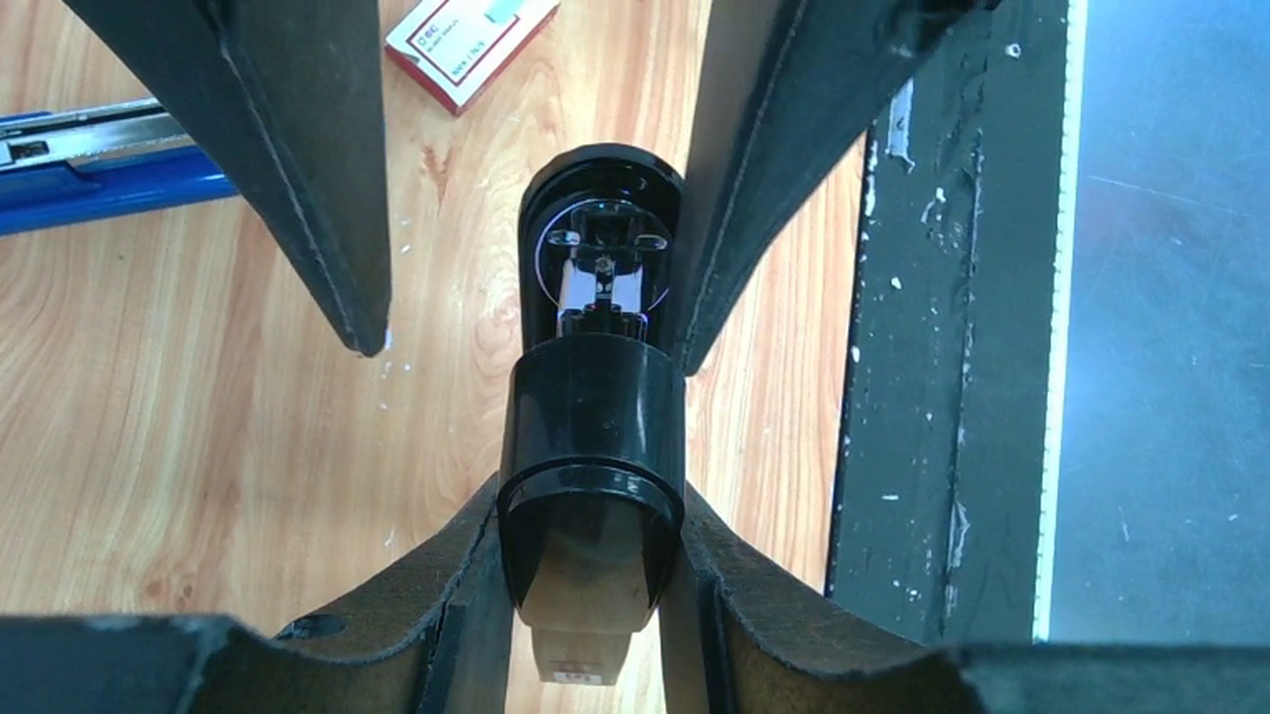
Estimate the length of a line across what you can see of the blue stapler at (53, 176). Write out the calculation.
Real size ≈ 3.8 cm
Opposite edges: (46, 113), (59, 224)
Apparent size = √((59 - 46)² + (224 - 113)²) = 112 px
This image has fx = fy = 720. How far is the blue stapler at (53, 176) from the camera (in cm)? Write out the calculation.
Distance = focal length × real size / apparent size = 720 × 3.8 / 112 = 24.4 cm
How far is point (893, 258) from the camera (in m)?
0.357
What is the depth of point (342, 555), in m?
0.279
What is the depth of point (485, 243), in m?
0.303
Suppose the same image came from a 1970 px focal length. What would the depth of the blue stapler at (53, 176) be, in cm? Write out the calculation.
Distance = focal length × real size / apparent size = 1970 × 3.8 / 112 = 66.8 cm
